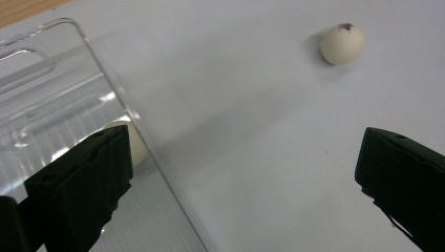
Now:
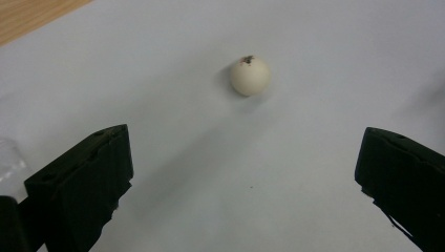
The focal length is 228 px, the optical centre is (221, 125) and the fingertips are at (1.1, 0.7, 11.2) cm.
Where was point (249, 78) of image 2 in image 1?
[341, 47]
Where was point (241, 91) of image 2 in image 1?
[329, 59]
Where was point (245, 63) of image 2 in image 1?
[344, 29]
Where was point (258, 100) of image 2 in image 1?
[344, 70]
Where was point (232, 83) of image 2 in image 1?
[321, 49]
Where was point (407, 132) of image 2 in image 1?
out of view
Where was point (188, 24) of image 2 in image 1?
out of view
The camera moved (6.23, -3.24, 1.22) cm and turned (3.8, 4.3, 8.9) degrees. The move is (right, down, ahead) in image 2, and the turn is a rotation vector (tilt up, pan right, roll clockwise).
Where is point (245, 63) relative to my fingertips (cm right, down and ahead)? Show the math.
Same point in image 1: (344, 29)
Lens distortion: small
Corrected for the turn = (344, 29) rotated by (-3.8, -4.3, -8.9) degrees = (306, 34)
Shift in x = 306 - 245 = 61 px
Pixels from centre = 306 - 221 = 85 px
Depth = (focal length * move right - pixels from centre * move ahead) / shift = (228 * 6.23 - 85 * 1.22) / 61 = (1420.44 - 103.7) / 61 = 1316.74 / 61 = 21.6 cm
Right of the camera = (x - centre x) * depth / focal length = (245 - 221) * 21.6 / 228 = 2.3 cm
Down from the camera = (y - centre y) * depth / focal length = (63 - 125) * 21.6 / 228 = -5.9 cm
Offset = (right, down, depth) - fingertips = (2.3, -5.9, 21.6) - (1.1, 0.7, 11.2) = (1.2, -6.6, 10.4) cm
Between the fingers? no
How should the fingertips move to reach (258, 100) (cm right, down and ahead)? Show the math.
Same point in image 1: (344, 70)
Lens distortion: small
Corrected for the turn = (344, 70) rotated by (-3.8, -4.3, -8.9) degrees = (313, 71)
Shift in x = 313 - 258 = 55 px
Pixels from centre = 313 - 221 = 92 px
Depth = (focal length * move right - pixels from centre * move ahead) / shift = (228 * 6.23 - 92 * 1.22) / 55 = (1420.44 - 112.24) / 55 = 1308.2 / 55 = 23.8 cm
Right of the camera = (x - centre x) * depth / focal length = (258 - 221) * 23.8 / 228 = 3.9 cm
Down from the camera = (y - centre y) * depth / focal length = (100 - 125) * 23.8 / 228 = -2.6 cm
Offset = (right, down, depth) - fingertips = (3.9, -2.6, 23.8) - (1.1, 0.7, 11.2) = (2.8, -3.3, 12.6) cm
Between the fingers? no
